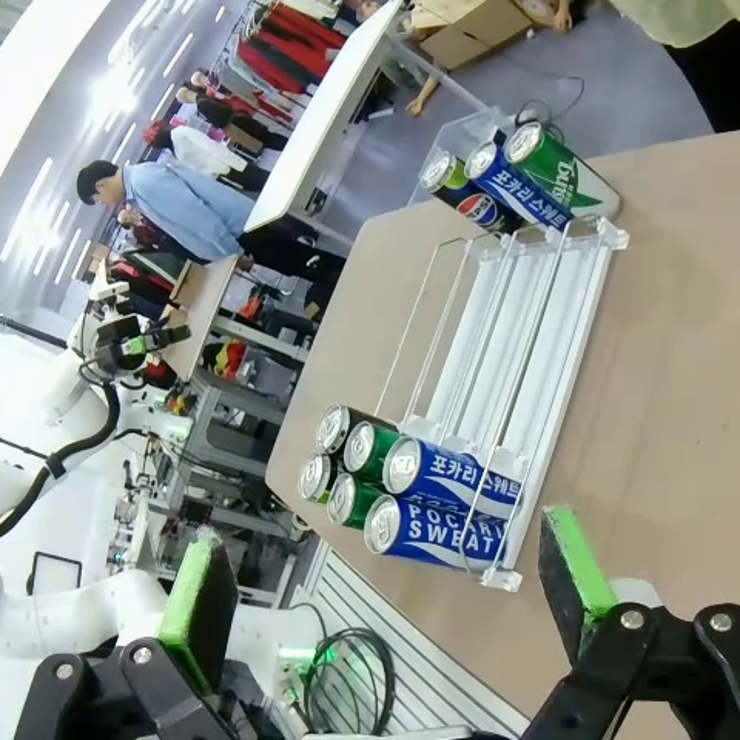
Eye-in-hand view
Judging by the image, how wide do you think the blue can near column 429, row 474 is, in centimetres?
~5.0cm.

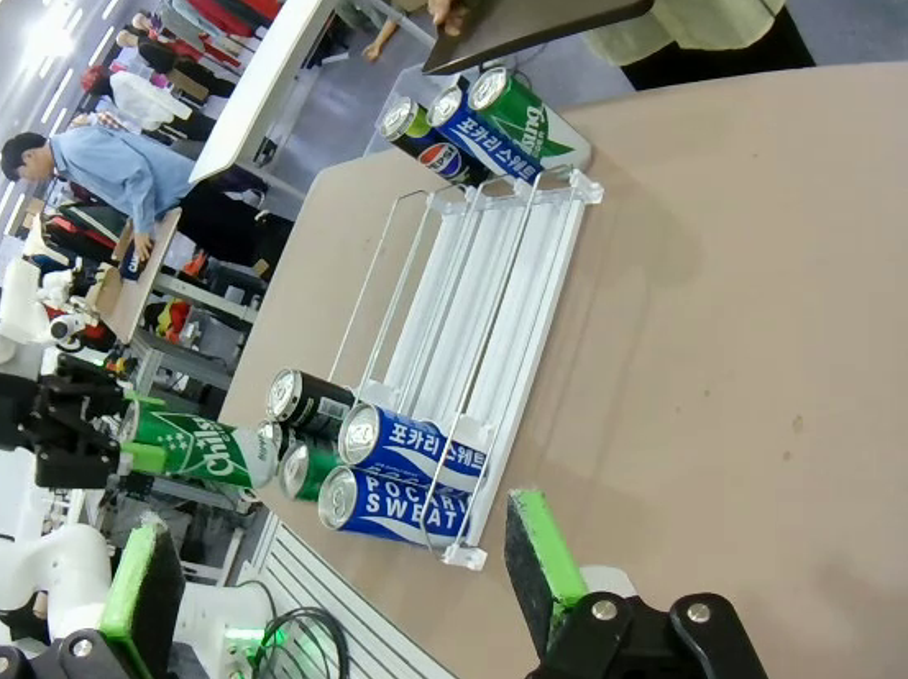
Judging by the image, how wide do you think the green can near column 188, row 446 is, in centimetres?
~5.4cm.

